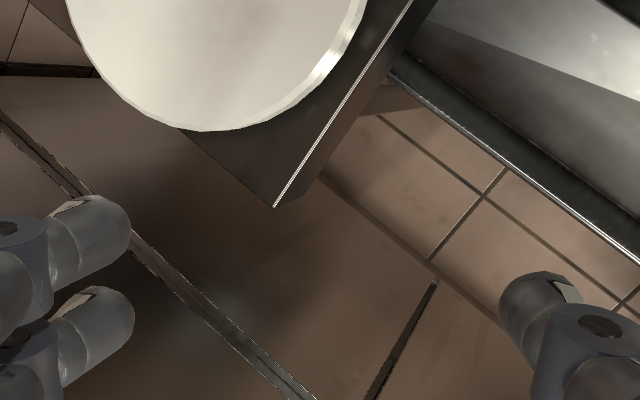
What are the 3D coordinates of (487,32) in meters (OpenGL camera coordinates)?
(0.121, 0.121, -0.389)

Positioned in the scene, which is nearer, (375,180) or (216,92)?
(216,92)

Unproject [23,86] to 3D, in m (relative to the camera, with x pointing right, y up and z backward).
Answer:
(-0.404, 0.154, -0.733)

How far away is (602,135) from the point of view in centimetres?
37.4

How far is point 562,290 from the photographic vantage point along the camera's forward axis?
0.12m

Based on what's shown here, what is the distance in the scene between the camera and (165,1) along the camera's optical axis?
0.754 feet

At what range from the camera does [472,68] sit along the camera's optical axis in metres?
0.40

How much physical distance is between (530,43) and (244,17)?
245mm

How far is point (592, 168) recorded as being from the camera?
0.38 metres

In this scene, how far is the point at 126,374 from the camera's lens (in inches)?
18.67

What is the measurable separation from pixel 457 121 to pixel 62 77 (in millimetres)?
801

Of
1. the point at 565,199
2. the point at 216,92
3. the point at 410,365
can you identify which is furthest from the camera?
the point at 410,365

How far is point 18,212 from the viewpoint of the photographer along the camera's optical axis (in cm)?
55.7

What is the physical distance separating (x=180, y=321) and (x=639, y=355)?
520 millimetres

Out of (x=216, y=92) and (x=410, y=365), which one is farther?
(x=410, y=365)

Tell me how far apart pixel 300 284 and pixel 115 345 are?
0.61 metres

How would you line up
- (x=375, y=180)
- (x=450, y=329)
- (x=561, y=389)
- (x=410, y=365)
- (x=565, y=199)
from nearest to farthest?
(x=561, y=389) → (x=565, y=199) → (x=410, y=365) → (x=450, y=329) → (x=375, y=180)

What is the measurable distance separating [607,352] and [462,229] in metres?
1.07

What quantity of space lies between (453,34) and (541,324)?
329mm

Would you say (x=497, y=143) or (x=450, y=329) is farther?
(x=450, y=329)

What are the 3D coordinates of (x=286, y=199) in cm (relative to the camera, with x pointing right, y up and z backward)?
(-1.6, 0.0, -25.3)

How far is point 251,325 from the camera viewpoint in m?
0.60

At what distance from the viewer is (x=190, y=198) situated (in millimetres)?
745
